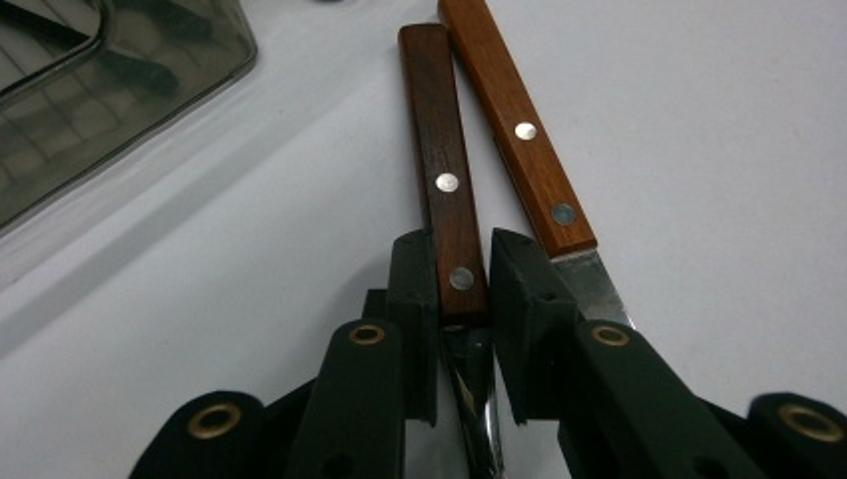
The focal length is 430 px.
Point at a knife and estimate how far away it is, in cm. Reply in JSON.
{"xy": [520, 128], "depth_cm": 12.1}
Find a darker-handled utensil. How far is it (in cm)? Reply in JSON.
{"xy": [444, 170], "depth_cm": 10.0}
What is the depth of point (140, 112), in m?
0.124
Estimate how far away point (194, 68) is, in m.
0.127
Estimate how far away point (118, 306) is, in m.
0.110
